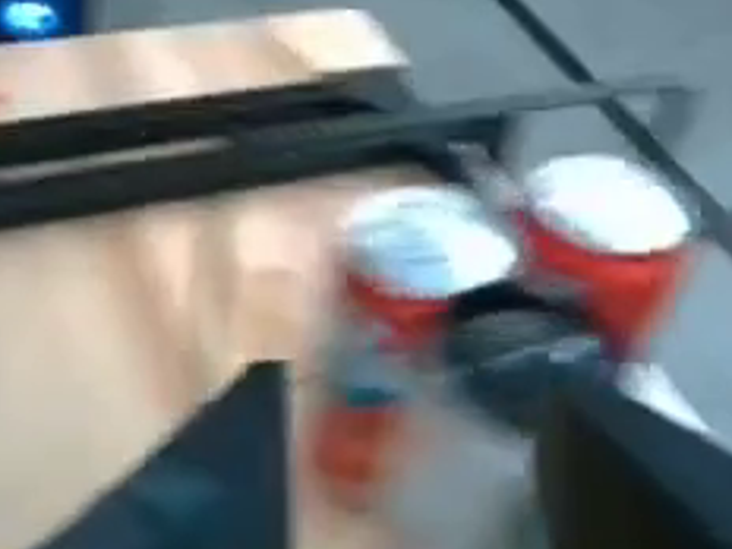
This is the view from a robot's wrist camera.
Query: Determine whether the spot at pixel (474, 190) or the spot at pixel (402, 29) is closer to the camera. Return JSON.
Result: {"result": "spot at pixel (474, 190)"}
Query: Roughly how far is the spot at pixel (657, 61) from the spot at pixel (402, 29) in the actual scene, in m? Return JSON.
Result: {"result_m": 0.62}
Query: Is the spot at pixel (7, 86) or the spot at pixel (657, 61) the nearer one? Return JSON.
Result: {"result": "spot at pixel (7, 86)"}
